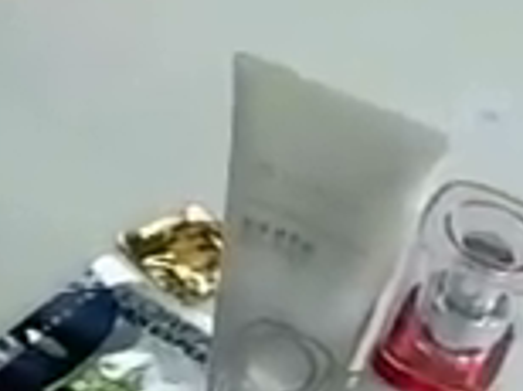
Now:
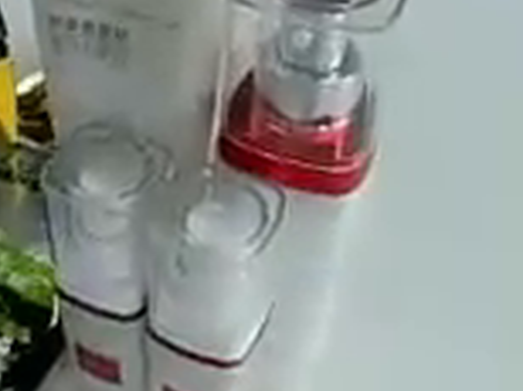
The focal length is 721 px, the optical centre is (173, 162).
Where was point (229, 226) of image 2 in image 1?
out of view
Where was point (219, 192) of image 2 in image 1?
out of view
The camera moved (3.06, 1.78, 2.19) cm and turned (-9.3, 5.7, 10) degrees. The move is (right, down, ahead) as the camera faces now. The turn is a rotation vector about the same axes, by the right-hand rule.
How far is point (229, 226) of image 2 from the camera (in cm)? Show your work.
Match in image 1: out of view, so can't triangulate
Estimated depth ≈ 16.4 cm
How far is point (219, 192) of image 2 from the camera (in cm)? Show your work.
Match in image 1: out of view, so can't triangulate
Estimated depth ≈ 16.9 cm
